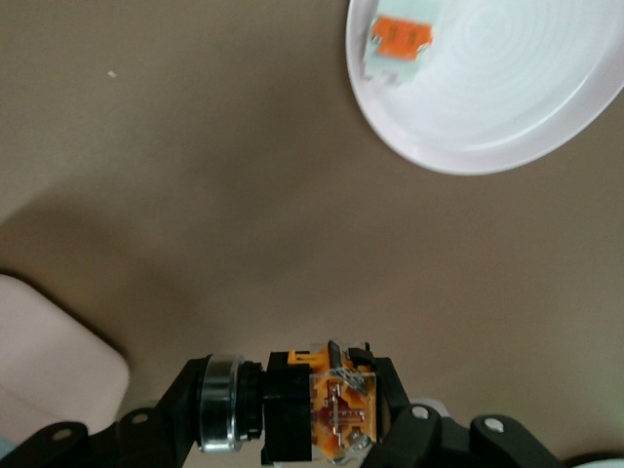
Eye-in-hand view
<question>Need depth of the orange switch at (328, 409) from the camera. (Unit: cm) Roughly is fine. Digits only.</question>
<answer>13</answer>
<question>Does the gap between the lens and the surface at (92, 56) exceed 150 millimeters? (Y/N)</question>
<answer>Y</answer>
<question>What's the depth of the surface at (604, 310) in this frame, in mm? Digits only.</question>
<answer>367</answer>
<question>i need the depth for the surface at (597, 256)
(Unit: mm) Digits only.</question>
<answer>335</answer>
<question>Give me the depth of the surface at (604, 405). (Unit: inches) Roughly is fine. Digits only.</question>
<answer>18</answer>
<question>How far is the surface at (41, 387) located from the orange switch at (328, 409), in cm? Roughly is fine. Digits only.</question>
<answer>31</answer>
